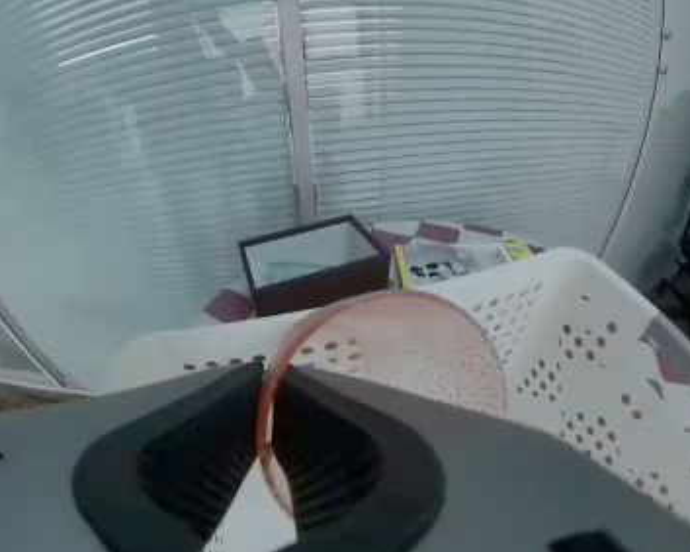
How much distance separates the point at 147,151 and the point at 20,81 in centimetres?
33.8

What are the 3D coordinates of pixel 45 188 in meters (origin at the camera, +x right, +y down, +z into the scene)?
(-0.692, -0.180, 0.449)

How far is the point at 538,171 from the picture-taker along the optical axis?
708 mm

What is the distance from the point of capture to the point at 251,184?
22.48 inches

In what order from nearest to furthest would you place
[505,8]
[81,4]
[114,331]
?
[81,4], [505,8], [114,331]

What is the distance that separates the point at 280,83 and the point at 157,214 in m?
0.398

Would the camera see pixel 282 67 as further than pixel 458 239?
No

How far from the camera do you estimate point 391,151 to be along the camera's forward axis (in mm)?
587

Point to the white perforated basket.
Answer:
(628, 384)

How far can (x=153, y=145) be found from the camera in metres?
0.464

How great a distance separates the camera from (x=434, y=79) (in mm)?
504

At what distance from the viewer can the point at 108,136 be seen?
424mm

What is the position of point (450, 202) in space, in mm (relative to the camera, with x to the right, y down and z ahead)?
(261, -170, 707)

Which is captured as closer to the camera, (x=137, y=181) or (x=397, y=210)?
(x=137, y=181)

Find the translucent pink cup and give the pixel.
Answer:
(407,355)

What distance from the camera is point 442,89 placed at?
0.520 meters

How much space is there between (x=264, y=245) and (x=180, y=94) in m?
0.329

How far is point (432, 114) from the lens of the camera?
0.552 m

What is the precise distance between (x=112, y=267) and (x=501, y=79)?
3.430 feet
